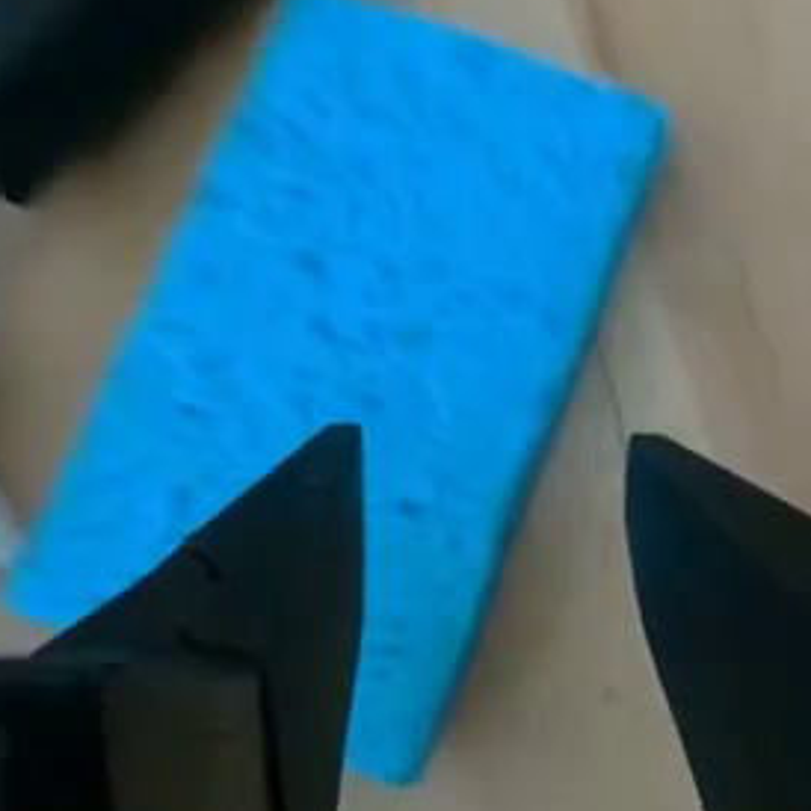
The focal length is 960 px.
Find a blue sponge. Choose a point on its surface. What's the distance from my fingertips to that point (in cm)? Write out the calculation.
Where the fingertips would meet: pixel (505, 472), depth ≈ 11.0 cm
Blue sponge: pixel (392, 256), depth ≈ 13.7 cm
Forward = object depth − fingertip depth = 13.7 − 11.0 = 2.7 cm
Right of the fingertips ≈ -1.4 cm
Down from the fingertips ≈ -2.6 cm
Straight-line distance = √(forward² + right² + down²) = √(2.7² + (-1.4)² + (-2.6)²) = 4.0 cm
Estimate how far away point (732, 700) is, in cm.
7.8
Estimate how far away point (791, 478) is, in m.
0.135
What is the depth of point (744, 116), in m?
0.150
